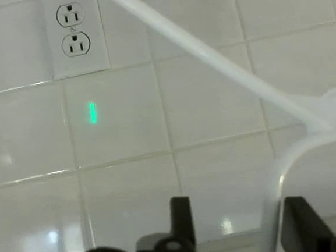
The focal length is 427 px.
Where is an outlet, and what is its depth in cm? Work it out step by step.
Pixel: (74, 30)
Edges: (47, 36), (101, 25)
Span in pixels = sqrt((101 - 47)^2 + (36 - 25)^2) = 55 px
Real span ≈ 7.1 cm
Depth = focal length * real span / span in pixels = 427 * 7.1 / 55 = 55.1 cm
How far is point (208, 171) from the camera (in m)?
0.522
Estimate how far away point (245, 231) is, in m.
0.511
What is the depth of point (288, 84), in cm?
52.8
